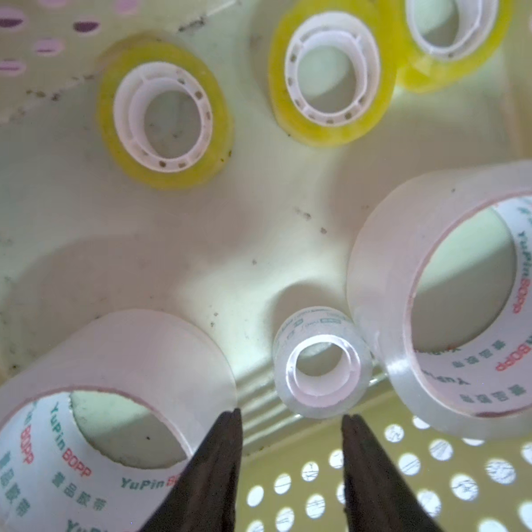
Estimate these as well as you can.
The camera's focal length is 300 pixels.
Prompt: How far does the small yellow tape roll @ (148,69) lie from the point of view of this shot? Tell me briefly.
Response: Roughly 4.3 in from the viewpoint.

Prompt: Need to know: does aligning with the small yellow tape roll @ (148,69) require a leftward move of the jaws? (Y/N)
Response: Y

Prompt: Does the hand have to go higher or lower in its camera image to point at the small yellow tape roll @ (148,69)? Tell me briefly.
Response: Move up in the image.

